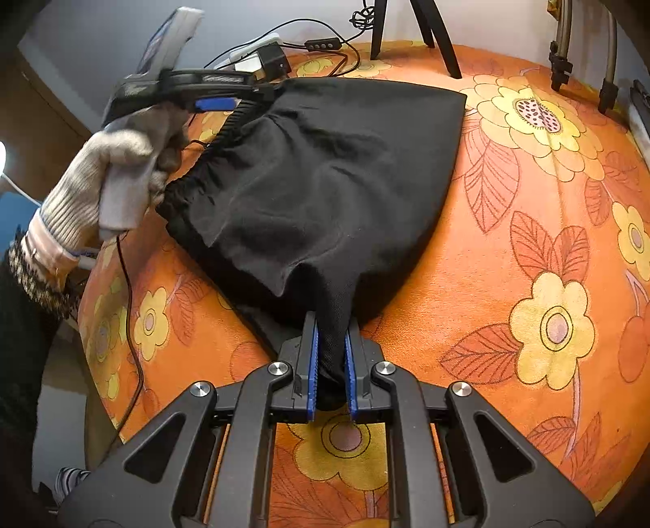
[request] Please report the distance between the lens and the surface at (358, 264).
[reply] I'd say 0.114 metres.
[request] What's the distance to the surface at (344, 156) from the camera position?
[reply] The camera is 0.150 metres from the surface at (344, 156).
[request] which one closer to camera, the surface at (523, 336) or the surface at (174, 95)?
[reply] Going with the surface at (523, 336).
